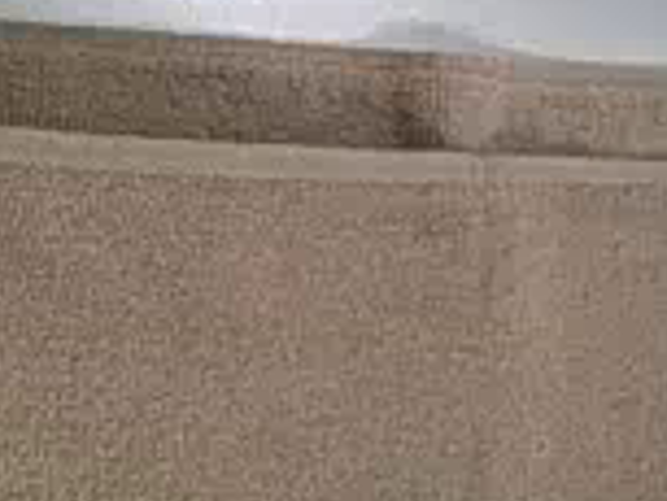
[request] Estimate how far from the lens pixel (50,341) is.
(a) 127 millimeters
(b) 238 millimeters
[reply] b
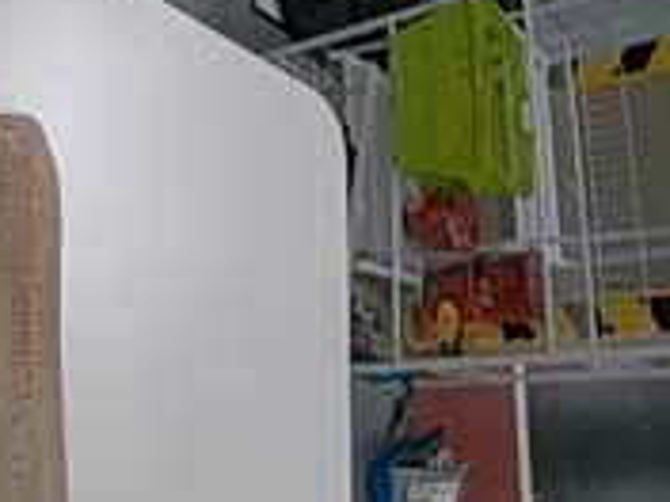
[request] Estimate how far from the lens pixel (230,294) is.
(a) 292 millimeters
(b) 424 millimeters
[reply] b
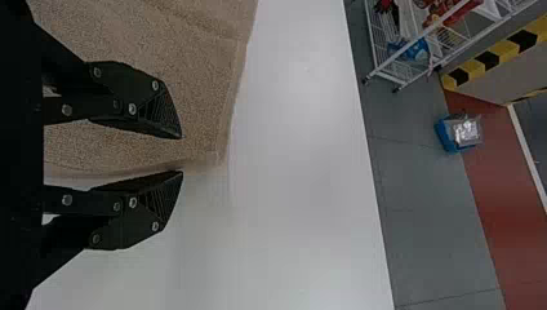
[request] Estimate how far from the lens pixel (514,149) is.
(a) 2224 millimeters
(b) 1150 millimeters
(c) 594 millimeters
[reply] a
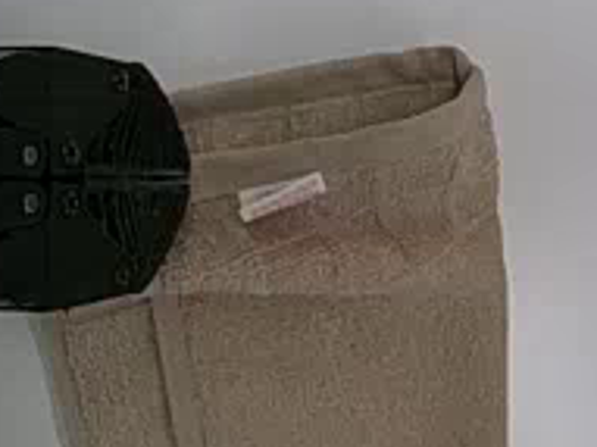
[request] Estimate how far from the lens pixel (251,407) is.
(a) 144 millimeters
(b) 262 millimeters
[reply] b
